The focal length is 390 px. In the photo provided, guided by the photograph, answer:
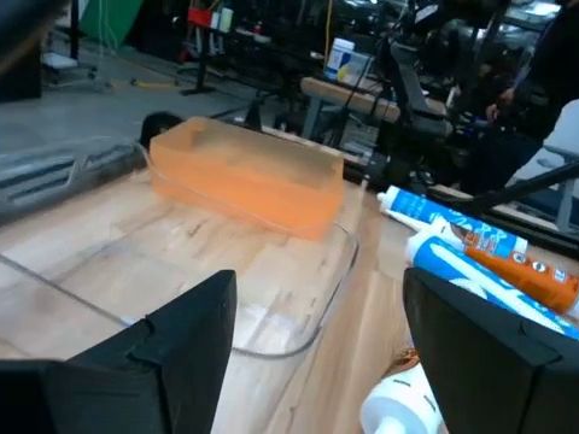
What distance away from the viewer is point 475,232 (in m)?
0.599

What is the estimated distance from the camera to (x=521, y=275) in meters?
0.521

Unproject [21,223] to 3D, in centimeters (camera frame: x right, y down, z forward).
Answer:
(-27.5, 0.7, 39.5)

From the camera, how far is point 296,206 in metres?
0.483

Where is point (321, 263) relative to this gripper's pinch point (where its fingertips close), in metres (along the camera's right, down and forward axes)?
(0.029, 0.037, 0.370)

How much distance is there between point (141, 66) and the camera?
14.774ft

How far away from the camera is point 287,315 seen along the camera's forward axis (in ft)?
1.245

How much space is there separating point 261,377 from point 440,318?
0.823 feet

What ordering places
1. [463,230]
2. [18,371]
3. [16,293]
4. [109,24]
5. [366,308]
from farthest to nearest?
1. [109,24]
2. [463,230]
3. [366,308]
4. [16,293]
5. [18,371]

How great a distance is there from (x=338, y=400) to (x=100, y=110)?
392.8 cm

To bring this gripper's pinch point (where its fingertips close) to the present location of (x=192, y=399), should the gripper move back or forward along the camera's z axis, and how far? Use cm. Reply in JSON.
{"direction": "back", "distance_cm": 3.6}

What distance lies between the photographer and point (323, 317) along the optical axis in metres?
0.389

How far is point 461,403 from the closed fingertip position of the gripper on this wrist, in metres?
0.044

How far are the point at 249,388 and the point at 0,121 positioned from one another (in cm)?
344.4

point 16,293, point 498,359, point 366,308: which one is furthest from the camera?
point 366,308

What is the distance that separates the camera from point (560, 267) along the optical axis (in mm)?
674

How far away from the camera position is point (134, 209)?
48.0cm

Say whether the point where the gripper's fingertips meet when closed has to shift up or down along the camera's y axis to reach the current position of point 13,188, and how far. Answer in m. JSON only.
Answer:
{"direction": "up", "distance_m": 0.046}

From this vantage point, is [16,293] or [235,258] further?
[235,258]

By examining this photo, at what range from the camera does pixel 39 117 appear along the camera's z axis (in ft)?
10.201

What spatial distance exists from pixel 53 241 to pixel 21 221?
0.043 m

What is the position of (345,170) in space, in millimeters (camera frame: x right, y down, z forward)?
(112, -93, 787)

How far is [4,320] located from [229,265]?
204 mm

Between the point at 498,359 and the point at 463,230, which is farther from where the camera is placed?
the point at 463,230

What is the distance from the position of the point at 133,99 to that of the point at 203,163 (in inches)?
163.76

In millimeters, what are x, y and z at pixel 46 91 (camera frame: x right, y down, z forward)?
(-2326, -1206, 3707)

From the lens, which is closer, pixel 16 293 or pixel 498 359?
pixel 498 359
